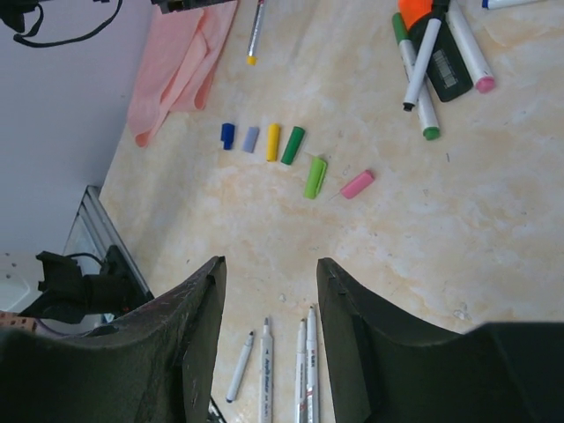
I want to know how far the surface at x=155, y=46 is from the camera. Answer in a sentence.
=> Measured from the camera, the surface at x=155, y=46 is 62.7 cm away.
The surface at x=104, y=331 is it farther from camera than the surface at x=400, y=210? (yes/no)
=> No.
Which is further into the scene, the surface at x=500, y=226 or the surface at x=240, y=314? Answer in a sentence.
=> Depth comparison of the surface at x=500, y=226 and the surface at x=240, y=314: the farther is the surface at x=240, y=314.
The surface at x=57, y=127 and the surface at x=186, y=384: which is further from the camera? Answer in a sentence.
=> When the surface at x=57, y=127 and the surface at x=186, y=384 are compared by camera distance, the farther is the surface at x=57, y=127.
